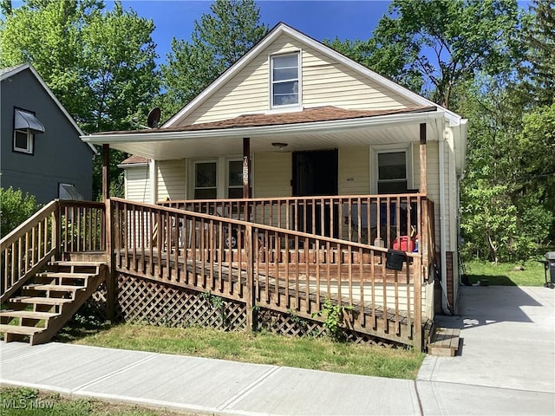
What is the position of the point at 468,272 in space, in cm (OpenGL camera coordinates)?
(718, -243, -1681)

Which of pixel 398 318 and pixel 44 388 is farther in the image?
pixel 398 318

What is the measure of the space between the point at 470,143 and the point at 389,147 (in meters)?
15.2

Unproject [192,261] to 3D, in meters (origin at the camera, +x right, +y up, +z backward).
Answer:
(-1.33, -0.84, -7.02)

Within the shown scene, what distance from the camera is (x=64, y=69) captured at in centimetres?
2658

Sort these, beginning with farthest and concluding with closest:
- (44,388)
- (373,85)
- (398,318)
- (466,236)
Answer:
1. (466,236)
2. (373,85)
3. (398,318)
4. (44,388)

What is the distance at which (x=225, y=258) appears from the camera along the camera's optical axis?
8.01 m

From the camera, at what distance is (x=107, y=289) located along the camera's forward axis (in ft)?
24.3

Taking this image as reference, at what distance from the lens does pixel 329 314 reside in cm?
608

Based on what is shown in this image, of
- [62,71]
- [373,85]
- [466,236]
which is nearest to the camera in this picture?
[373,85]

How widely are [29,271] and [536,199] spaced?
23.0 metres

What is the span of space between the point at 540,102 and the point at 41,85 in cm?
2321

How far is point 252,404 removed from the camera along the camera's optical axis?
3.85 meters

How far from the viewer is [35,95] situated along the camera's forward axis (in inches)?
706

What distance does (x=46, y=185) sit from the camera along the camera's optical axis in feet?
59.5

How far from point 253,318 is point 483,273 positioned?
12.7m

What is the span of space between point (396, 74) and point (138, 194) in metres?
21.4

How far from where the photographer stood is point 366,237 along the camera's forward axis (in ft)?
27.8

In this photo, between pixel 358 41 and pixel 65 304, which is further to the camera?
pixel 358 41

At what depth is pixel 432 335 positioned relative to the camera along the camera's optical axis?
626 cm

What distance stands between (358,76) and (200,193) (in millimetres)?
4786

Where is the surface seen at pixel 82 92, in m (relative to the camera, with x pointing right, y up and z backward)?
(-11.39, 6.78, -26.19)

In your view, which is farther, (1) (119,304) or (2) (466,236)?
(2) (466,236)
